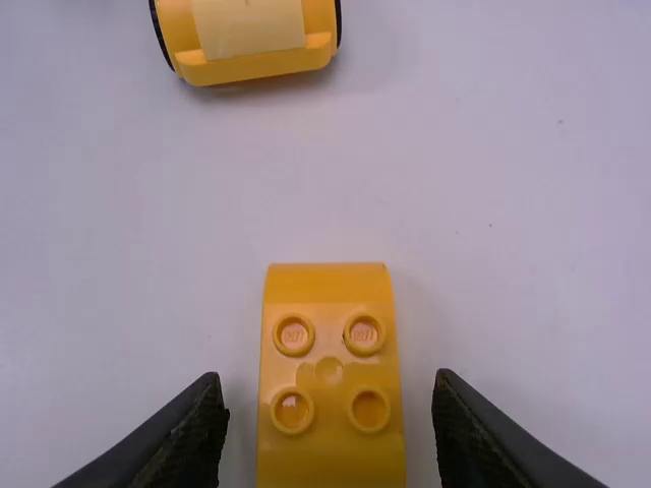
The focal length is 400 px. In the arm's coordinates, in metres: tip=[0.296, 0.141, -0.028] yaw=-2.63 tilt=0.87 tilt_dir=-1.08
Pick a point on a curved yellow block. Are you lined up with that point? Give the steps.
Curved yellow block: pixel (331, 370)
Going straight down, the gripper lands at: (329, 394)
Offset right in the image ≈ 0.000 m
Offset up in the image ≈ 0.004 m
Image right, in the arm's axes = (cos(yaw), sin(yaw)) = (cos(-2.63), sin(-2.63)) = (-0.872, -0.490)
Image up, in the arm's axes = (-sin(yaw), cos(yaw)) = (0.490, -0.872)
Move = offset right × image right + offset up × image up = 0.000 × (-0.872, -0.490) + 0.004 × (0.490, -0.872) = (0.002, -0.003) m
Goal = tip + move = (0.296, 0.141) + (0.002, -0.003) = (0.298, 0.138) m
Length of the move = √(0.002² + (-0.003)²) = 0.004 m
Lined up (within 0.02 m)? 0.004 < 0.02, so yes
